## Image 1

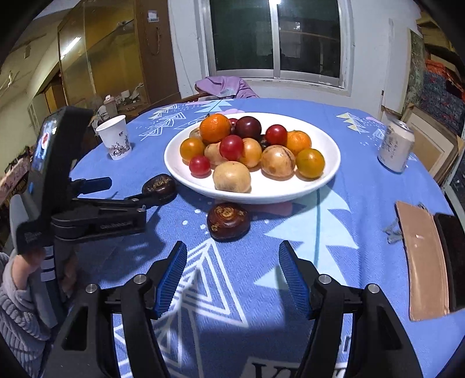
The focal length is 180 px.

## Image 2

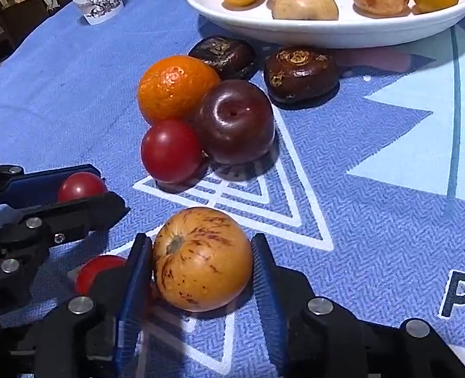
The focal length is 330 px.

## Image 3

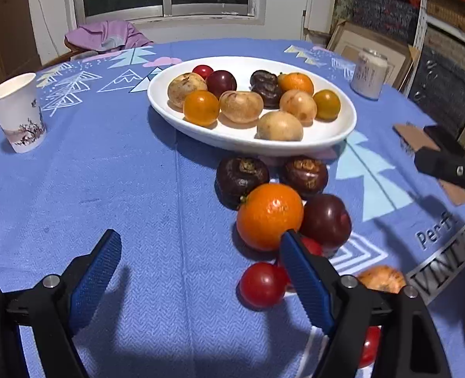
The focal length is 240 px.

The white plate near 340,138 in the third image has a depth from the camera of 204 millimetres.
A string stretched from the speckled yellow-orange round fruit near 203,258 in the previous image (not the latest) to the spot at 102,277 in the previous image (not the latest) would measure 32 millimetres.
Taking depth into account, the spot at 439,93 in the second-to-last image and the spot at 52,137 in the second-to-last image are 267 millimetres apart.
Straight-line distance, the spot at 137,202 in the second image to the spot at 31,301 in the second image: 79 millimetres.
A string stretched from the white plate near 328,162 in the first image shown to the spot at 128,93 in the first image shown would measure 1762 millimetres.
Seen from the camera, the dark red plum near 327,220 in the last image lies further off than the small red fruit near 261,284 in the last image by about 20 millimetres.
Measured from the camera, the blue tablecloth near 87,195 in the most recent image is 178 millimetres away.
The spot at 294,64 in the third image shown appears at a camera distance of 466 millimetres.
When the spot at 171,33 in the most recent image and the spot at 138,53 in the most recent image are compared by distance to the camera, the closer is the spot at 138,53 in the most recent image.
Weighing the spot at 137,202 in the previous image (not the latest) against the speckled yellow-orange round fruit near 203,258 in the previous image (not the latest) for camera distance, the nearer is the speckled yellow-orange round fruit near 203,258 in the previous image (not the latest).
